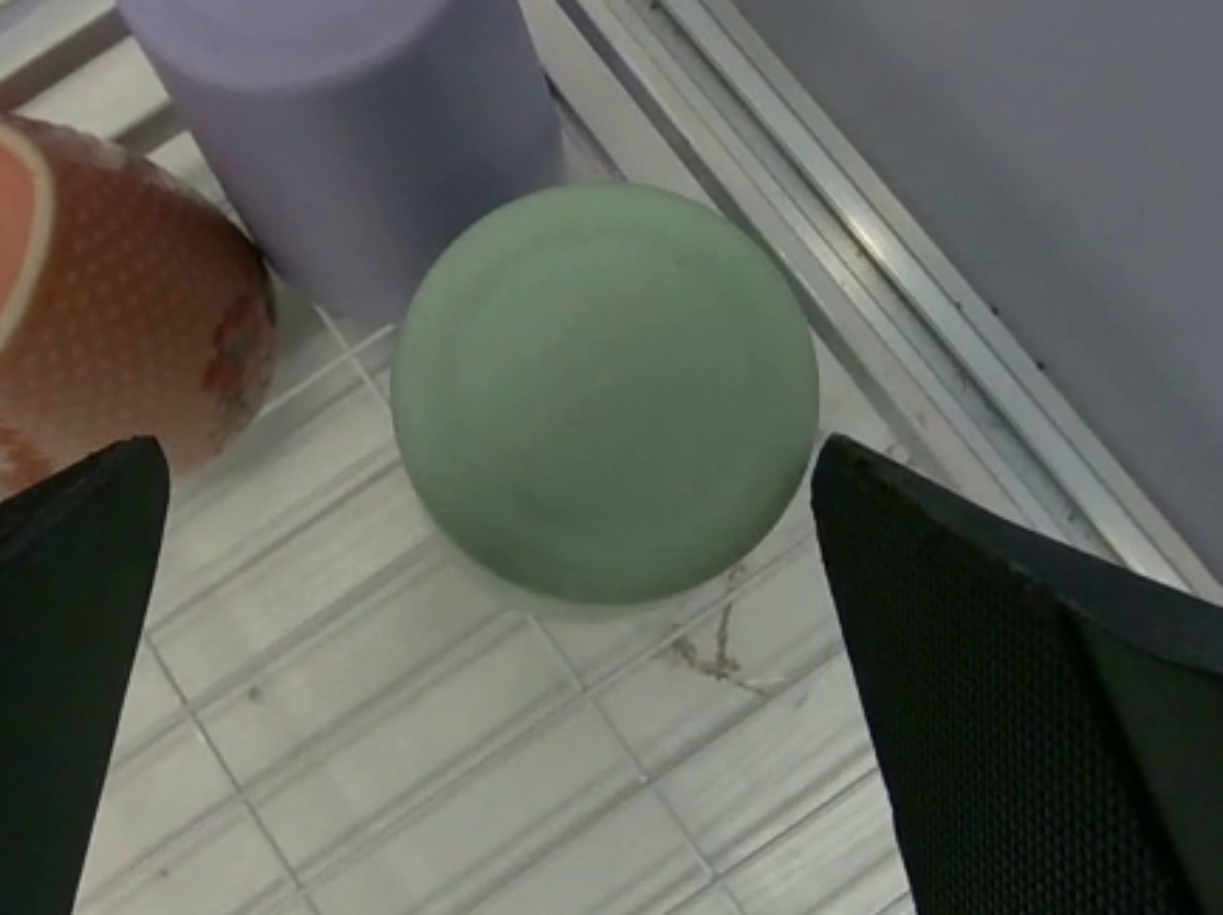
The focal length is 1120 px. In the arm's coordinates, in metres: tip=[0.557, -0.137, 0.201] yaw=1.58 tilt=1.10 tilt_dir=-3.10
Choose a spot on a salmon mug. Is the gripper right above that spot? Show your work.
Salmon mug: at (26, 300)
Where the gripper would land: (485, 450)
Gap right in the picture ≈ -0.082 m
Gap up in the picture ≈ 0.029 m
Picture right, in the arm's axes = (cos(yaw), sin(yaw)) = (cos(1.58), sin(1.58)) = (-0.009, 1.000)
Picture up, in the arm's axes = (-sin(yaw), cos(yaw)) = (-1.000, -0.009)
Move = gap right × picture right + gap up × picture up = -0.082 × (-0.009, 1.000) + 0.029 × (-1.000, -0.009) = (-0.028, -0.082) m
New position = tip + move = (0.557, -0.137) + (-0.028, -0.082) = (0.529, -0.219) m
Distance to move = √((-0.028)² + (-0.082)²) = 0.087 m
Lined up (within 0.02 m)? 0.087 ≥ 0.02, so no
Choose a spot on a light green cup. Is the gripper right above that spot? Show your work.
Light green cup: at (603, 365)
Where the gripper would land: (485, 450)
Gap right in the picture ≈ 0.017 m
Gap up in the picture ≈ 0.012 m
Picture right, in the arm's axes = (cos(yaw), sin(yaw)) = (cos(1.58), sin(1.58)) = (-0.009, 1.000)
Picture up, in the arm's axes = (-sin(yaw), cos(yaw)) = (-1.000, -0.009)
Move = gap right × picture right + gap up × picture up = 0.017 × (-0.009, 1.000) + 0.012 × (-1.000, -0.009) = (-0.012, 0.017) m
New position = tip + move = (0.557, -0.137) + (-0.012, 0.017) = (0.545, -0.120) m
Distance to move = √((-0.012)² + 0.017²) = 0.021 m
Lined up (within 0.02 m)? 0.021 ≥ 0.02, so no
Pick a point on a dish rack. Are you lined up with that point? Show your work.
Dish rack: at (377, 772)
Where the gripper would land: (485, 450)
Gap right in the picture ≈ -0.046 m
Gap up in the picture ≈ -0.074 m
Picture right, in the arm's axes = (cos(yaw), sin(yaw)) = (cos(1.58), sin(1.58)) = (-0.009, 1.000)
Picture up, in the arm's axes = (-sin(yaw), cos(yaw)) = (-1.000, -0.009)
Move = gap right × picture right + gap up × picture up = -0.046 × (-0.009, 1.000) + (-0.074) × (-1.000, -0.009) = (0.074, -0.045) m
New position = tip + move = (0.557, -0.137) + (0.074, -0.045) = (0.631, -0.182) m
Distance to move = √(0.074² + (-0.045)²) = 0.087 m
Lined up (within 0.02 m)? 0.087 ≥ 0.02, so no
